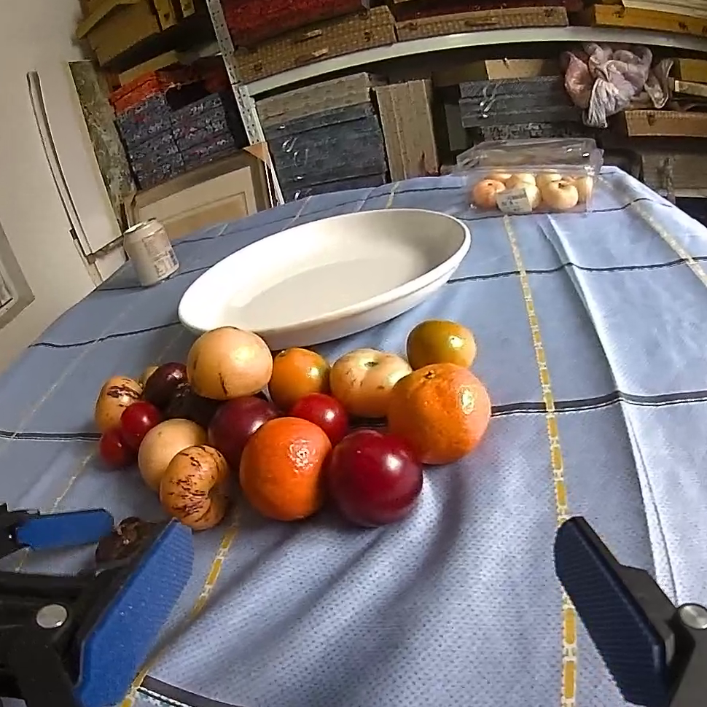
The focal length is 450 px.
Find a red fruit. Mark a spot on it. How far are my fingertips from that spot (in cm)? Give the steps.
Where the fingertips would meet: pixel (375, 521), depth ≈ 12.9 cm
Red fruit: pixel (372, 469), depth ≈ 17.8 cm
Forward = object depth - fingertip depth = 17.8 - 12.9 = 4.9 cm
Right of the fingertips ≈ -0.1 cm
Down from the fingertips ≈ -0.8 cm
Distance = √(forward² + right² + down²) = √(4.9² + (-0.1)² + (-0.8)²) = 5.0 cm
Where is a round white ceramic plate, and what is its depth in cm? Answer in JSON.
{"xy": [328, 278], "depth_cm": 41.0}
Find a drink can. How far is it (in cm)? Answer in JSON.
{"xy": [146, 242], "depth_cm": 54.5}
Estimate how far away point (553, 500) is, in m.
0.180
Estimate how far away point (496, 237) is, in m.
0.420
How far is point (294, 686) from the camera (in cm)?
14.0
